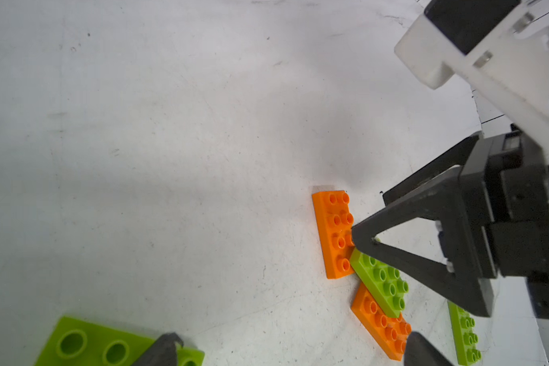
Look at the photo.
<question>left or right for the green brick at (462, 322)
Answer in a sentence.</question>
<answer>To reach the green brick at (462, 322), the hand has to go right.</answer>
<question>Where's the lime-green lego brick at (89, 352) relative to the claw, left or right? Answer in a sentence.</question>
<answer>The lime-green lego brick at (89, 352) lies to the gripper's left.</answer>
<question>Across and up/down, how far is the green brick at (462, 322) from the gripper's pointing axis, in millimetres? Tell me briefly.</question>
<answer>It's 210 millimetres to the right and 174 millimetres down.</answer>
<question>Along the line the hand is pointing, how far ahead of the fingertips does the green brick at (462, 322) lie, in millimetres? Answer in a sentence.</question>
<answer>The fingertips would draw even with the green brick at (462, 322) after a forward move of 145 millimetres.</answer>
